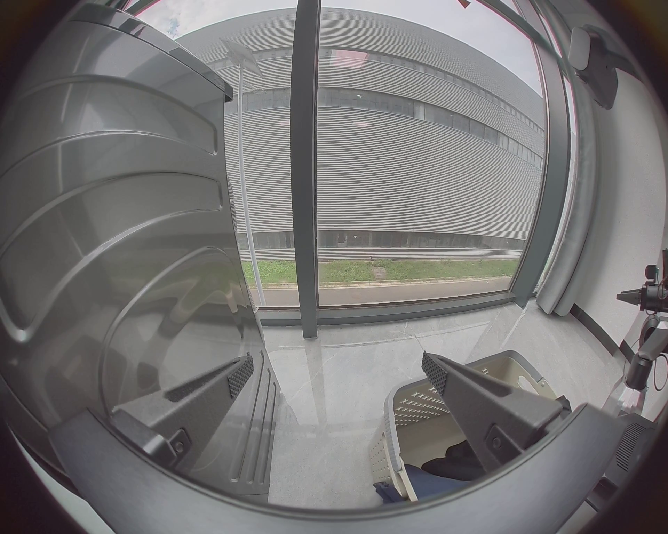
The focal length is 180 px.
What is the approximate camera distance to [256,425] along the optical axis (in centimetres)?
30.7

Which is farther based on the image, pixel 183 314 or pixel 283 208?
pixel 283 208

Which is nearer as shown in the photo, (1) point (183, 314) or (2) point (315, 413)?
(1) point (183, 314)

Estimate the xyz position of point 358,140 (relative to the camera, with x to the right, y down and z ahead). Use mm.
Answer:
(92, -470, 587)

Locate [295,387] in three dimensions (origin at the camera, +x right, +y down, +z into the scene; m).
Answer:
(-0.139, 0.440, 0.576)

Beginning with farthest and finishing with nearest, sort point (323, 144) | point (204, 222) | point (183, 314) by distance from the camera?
point (323, 144) → point (204, 222) → point (183, 314)

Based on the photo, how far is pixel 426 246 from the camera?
815 millimetres

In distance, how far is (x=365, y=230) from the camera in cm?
75.7

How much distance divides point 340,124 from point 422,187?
1.364 ft

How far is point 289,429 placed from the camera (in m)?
0.436

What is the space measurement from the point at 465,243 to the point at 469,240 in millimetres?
28

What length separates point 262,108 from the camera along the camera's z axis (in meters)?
0.475

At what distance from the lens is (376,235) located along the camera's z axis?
30.31 inches

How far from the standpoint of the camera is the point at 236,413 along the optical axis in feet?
0.778

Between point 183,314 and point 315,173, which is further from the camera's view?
point 315,173

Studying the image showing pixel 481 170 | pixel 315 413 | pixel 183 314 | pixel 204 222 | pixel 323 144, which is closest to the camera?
pixel 183 314

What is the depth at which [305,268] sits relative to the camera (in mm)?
629

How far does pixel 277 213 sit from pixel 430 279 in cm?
82.8

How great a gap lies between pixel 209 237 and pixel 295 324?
70.8cm

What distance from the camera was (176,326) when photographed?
150mm

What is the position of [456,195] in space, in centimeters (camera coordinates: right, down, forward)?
(57.0, -32.9, 70.5)

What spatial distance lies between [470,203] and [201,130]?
3.342ft

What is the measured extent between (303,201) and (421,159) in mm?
519
